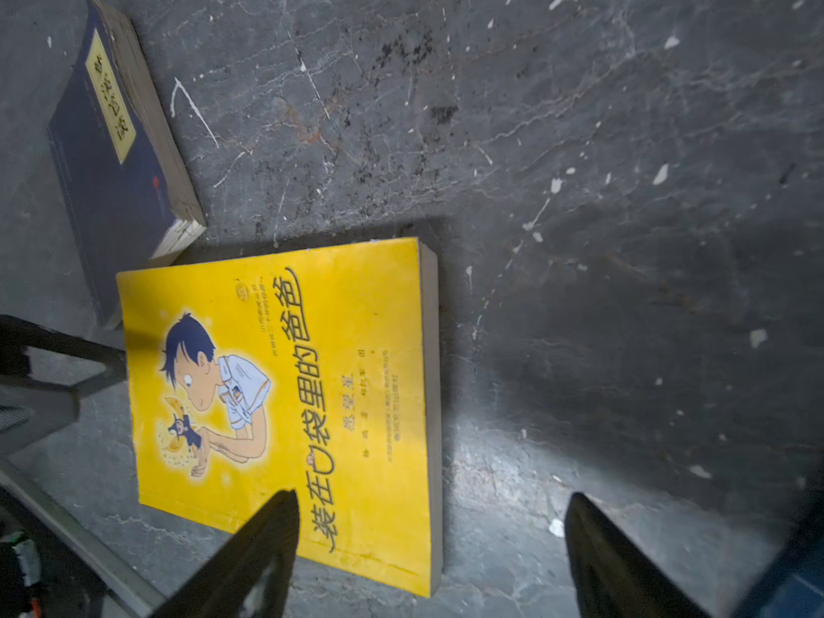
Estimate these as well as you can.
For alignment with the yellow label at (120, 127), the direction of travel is left.
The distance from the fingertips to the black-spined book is 10.8 inches.
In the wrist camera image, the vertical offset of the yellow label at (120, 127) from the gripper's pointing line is 3.4 inches up.
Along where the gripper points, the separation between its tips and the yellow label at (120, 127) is 8.4 inches.
